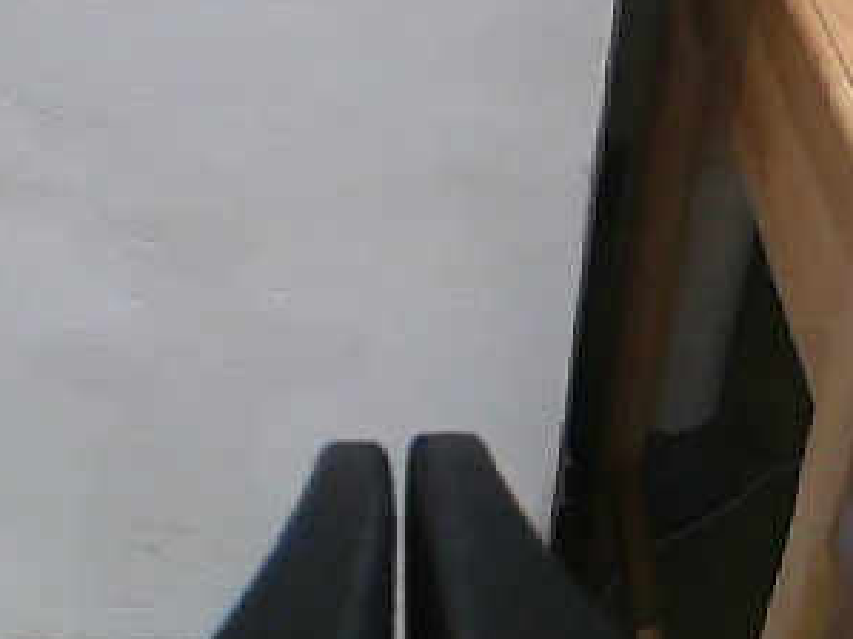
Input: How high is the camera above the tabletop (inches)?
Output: 11.0
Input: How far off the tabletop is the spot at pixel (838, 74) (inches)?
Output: 0.0
